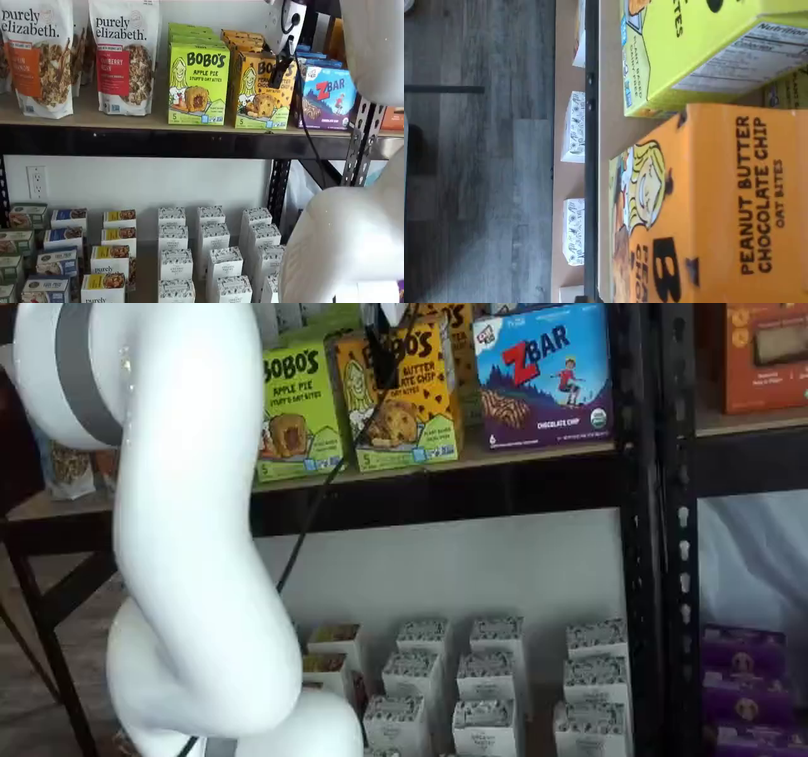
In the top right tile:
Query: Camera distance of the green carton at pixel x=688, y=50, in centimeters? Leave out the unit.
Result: 17.1
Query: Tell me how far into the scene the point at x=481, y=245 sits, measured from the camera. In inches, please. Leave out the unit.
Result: 36.0
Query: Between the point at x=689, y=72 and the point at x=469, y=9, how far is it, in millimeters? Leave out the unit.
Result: 970
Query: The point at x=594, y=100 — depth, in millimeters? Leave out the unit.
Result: 284
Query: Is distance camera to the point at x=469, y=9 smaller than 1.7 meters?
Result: yes
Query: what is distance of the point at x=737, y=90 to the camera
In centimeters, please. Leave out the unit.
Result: 20.4
